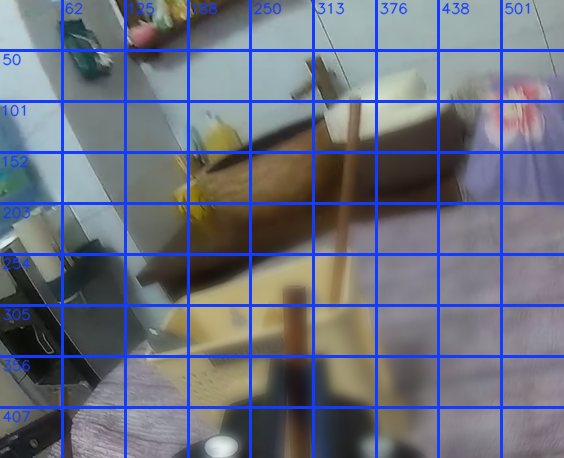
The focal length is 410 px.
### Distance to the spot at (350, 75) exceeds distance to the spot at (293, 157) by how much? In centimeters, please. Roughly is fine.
It's 27 centimeters farther away.

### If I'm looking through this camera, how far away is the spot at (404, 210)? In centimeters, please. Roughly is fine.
About 73 centimeters from the camera.

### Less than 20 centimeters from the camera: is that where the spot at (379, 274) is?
no

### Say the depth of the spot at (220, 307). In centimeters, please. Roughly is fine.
That's 31 centimeters.

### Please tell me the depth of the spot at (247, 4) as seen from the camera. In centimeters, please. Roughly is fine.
Looks like 108 centimeters.

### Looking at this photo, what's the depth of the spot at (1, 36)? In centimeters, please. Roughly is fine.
Roughly 86 centimeters from the viewpoint.

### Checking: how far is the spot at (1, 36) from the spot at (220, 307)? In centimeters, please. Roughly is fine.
Somewhere around 111 centimeters.

